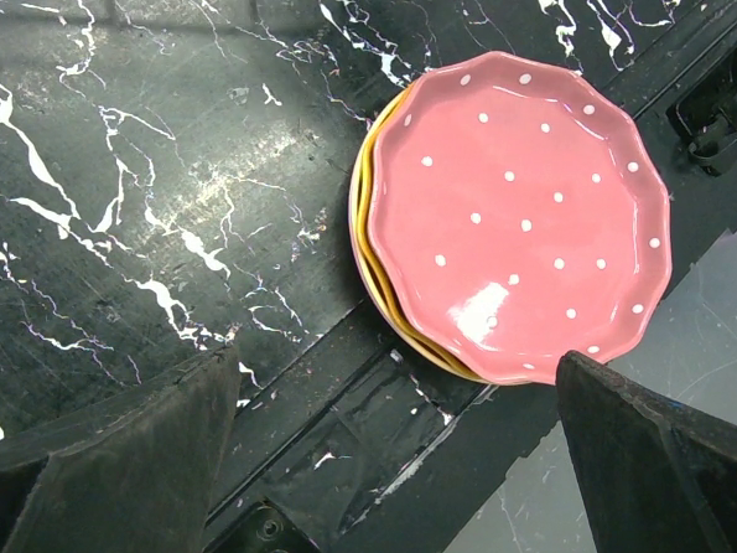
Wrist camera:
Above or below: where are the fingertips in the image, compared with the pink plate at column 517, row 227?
below
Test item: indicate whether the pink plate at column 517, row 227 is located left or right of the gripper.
right
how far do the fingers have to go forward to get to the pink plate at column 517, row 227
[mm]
about 155 mm
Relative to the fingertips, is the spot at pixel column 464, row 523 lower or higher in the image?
lower
